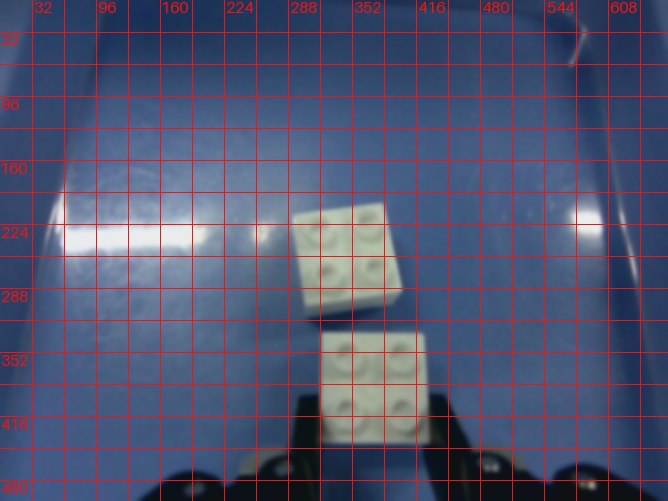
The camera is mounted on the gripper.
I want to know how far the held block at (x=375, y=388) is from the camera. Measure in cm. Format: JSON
{"estimate_cm": 14}
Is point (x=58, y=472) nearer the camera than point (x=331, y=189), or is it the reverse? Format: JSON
{"estimate": "point (x=58, y=472)"}
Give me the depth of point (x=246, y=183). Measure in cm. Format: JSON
{"estimate_cm": 19}
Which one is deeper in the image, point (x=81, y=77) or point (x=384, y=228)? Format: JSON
{"estimate": "point (x=81, y=77)"}
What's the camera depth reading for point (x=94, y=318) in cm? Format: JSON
{"estimate_cm": 17}
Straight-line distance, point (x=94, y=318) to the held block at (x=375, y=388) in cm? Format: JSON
{"estimate_cm": 10}
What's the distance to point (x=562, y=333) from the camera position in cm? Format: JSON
{"estimate_cm": 17}
